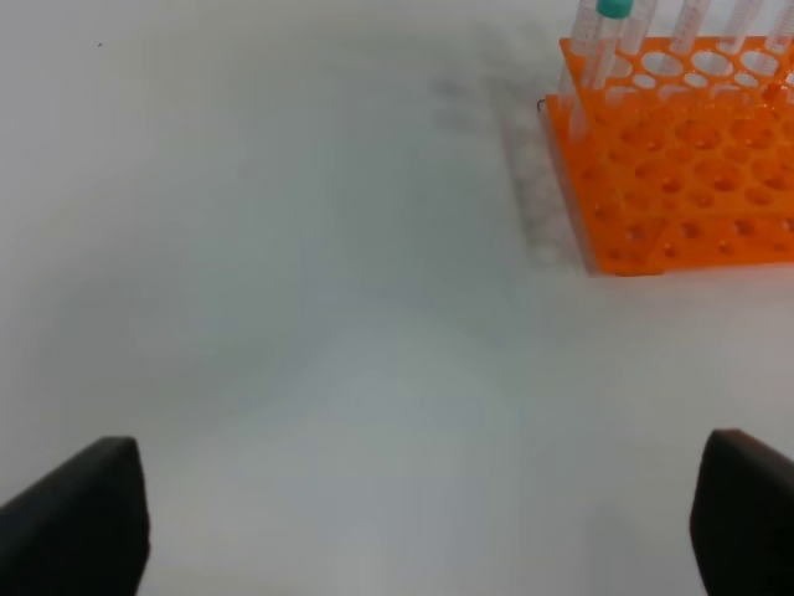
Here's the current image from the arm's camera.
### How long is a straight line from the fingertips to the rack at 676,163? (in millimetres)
312

